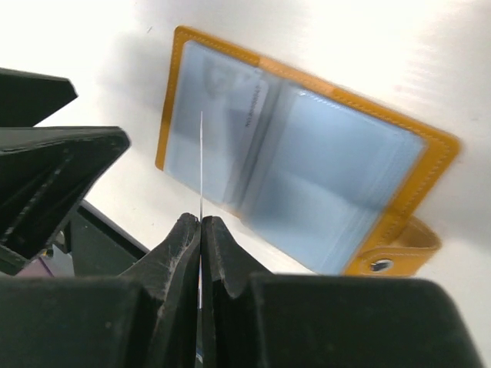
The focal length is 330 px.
If someone blew on the tan-orange wallet from the side facing the middle of the photo, which way would it drift in the image, left or right?
A) left
B) right

B

Which half, bottom or top, does the tan-orange wallet occupy after the frame is given a three-quarter turn clockwise?
A) top
B) bottom

A

Pushing the card holder @ (323, 168) leftward: does that bring it nearer the image centre?
A) yes
B) no

A

